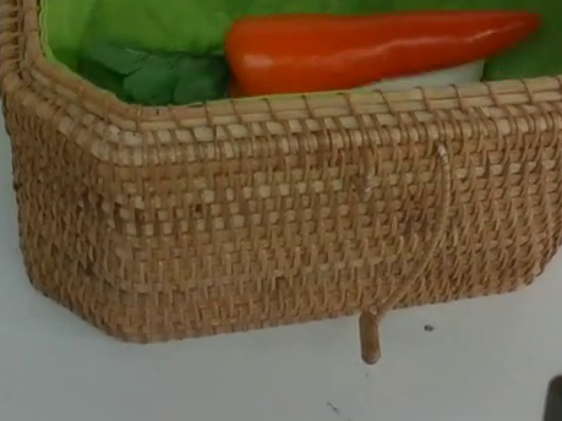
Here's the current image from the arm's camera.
Query: Estimate how far from the lens the spot at (334,222) is. Roughly is fine. Spell it out.
Result: Four hundred thirty-one millimetres
Query: Depth estimate for the spot at (228,163), please. Roughly is fine. Spell it out.
Result: Three hundred ninety-eight millimetres
Query: Estimate how far from the lens the spot at (289,326) is. Roughly is fine. Spell it out.
Result: Four hundred ninety-three millimetres
